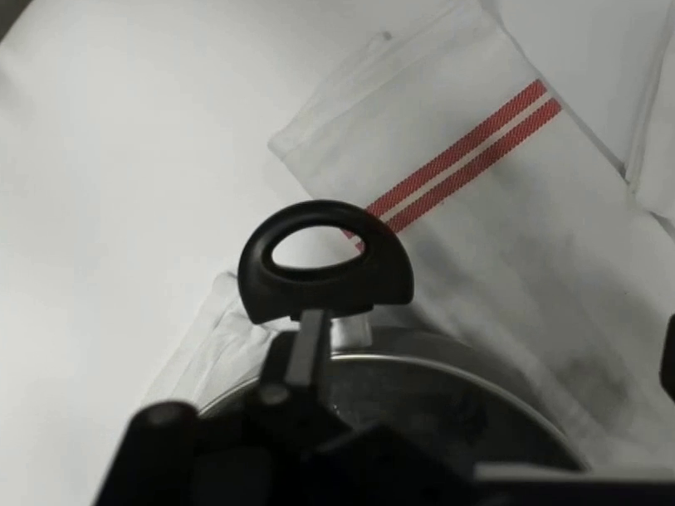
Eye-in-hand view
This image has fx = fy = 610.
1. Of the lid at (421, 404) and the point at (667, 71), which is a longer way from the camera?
I'd go with the point at (667, 71).
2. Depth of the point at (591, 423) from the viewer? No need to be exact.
The depth is 37 centimeters.
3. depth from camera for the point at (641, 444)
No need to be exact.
37 centimeters, roughly.
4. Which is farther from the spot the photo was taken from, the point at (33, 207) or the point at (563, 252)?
The point at (33, 207) is deeper.
